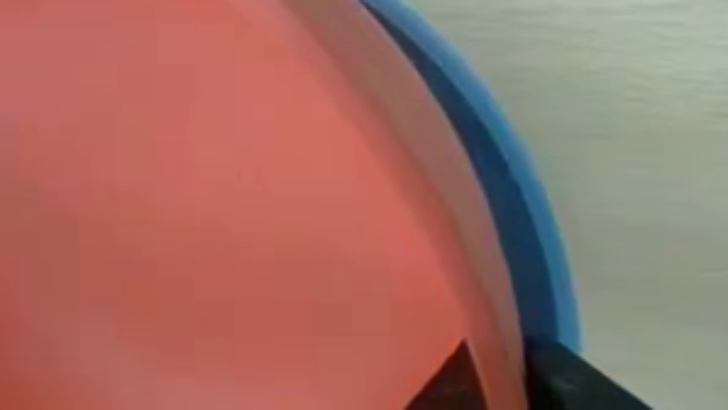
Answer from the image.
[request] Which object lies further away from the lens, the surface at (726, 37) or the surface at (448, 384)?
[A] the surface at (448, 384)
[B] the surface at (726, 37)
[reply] B
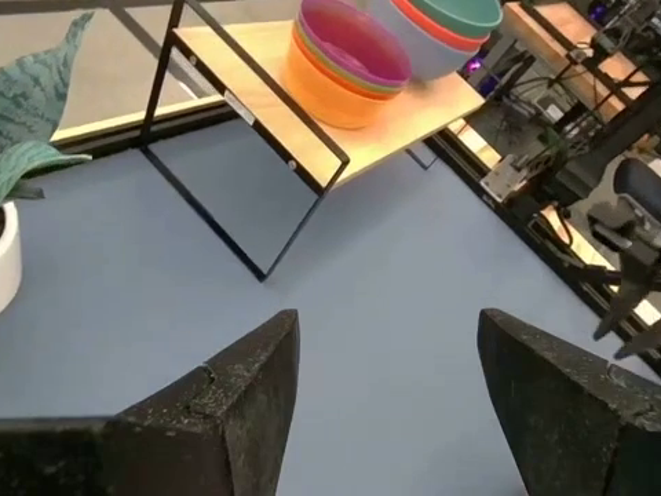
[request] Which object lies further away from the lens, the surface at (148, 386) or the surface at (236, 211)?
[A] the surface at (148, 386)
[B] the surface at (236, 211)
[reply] B
